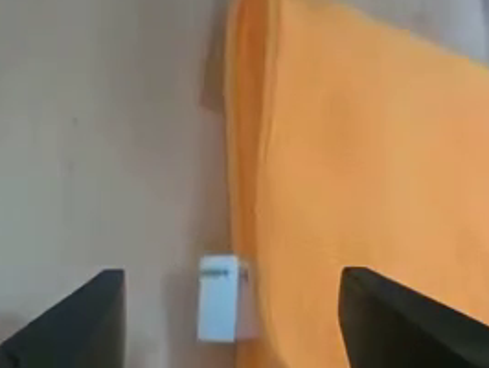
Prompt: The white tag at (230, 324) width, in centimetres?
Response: That'd be about 1.4 cm.

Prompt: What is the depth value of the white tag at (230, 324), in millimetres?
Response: 154 mm from the camera.

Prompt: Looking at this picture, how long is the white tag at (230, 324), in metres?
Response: I'd guess 0.022 m.

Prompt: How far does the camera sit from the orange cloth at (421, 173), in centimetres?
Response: Depth: 20.1 cm.

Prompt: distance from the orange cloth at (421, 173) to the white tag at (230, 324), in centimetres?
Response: 9.2 cm

